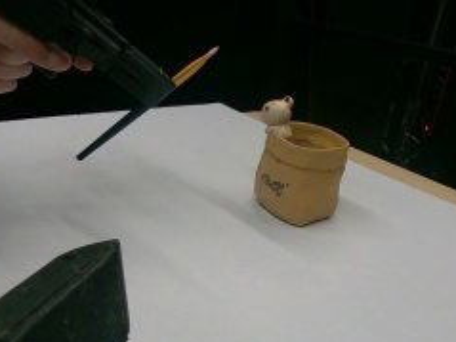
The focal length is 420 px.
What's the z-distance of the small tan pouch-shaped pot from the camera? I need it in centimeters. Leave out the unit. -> 35.6
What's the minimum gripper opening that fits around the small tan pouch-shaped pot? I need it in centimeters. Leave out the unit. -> 7.8
